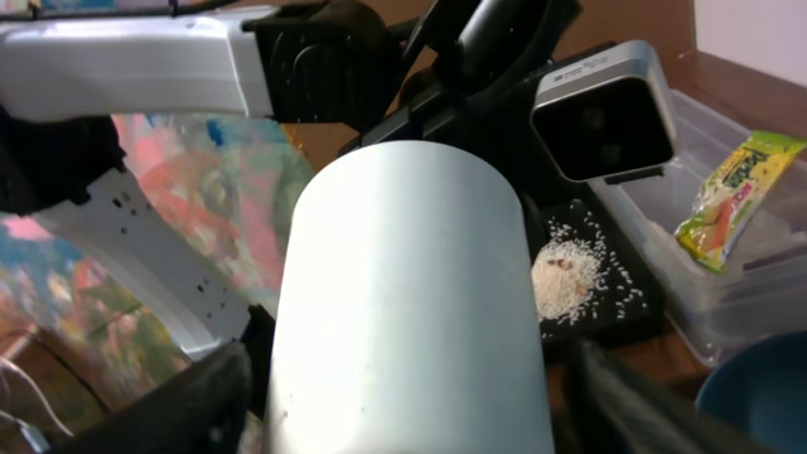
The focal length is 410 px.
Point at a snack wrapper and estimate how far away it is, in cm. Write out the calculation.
Location: (735, 188)
Endpoints: (711, 175), (758, 206)
Span in the image = √((758 - 711)² + (206 - 175)²) = 56 px
True span ≈ 4.9 cm
Depth = focal length × true span / span in the image = 410 × 4.9 / 56 = 35.9 cm
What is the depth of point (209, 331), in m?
0.391
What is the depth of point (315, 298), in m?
0.088
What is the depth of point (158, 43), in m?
0.219
